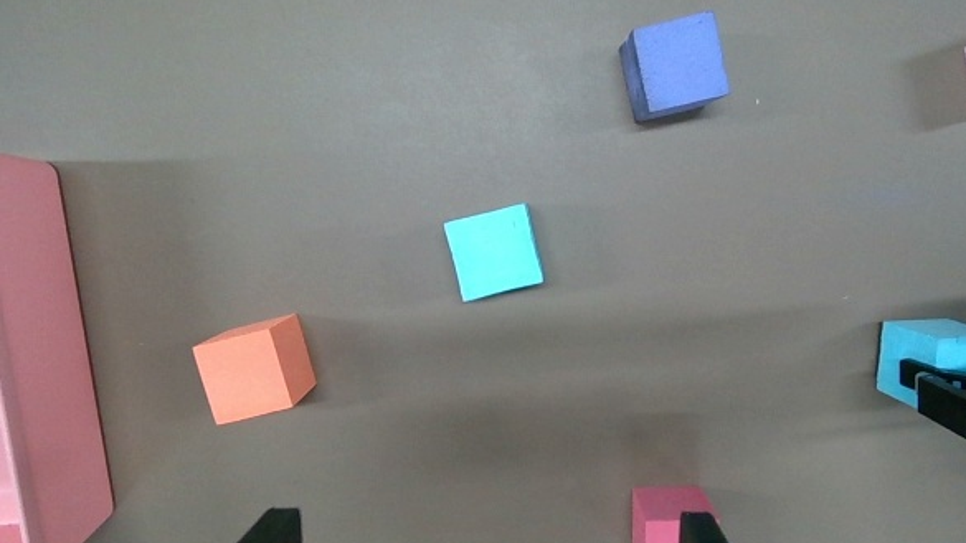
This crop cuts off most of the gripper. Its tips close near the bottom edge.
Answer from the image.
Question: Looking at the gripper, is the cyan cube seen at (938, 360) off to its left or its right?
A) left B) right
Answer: B) right

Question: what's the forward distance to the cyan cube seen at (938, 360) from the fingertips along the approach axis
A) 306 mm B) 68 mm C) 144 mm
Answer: A) 306 mm

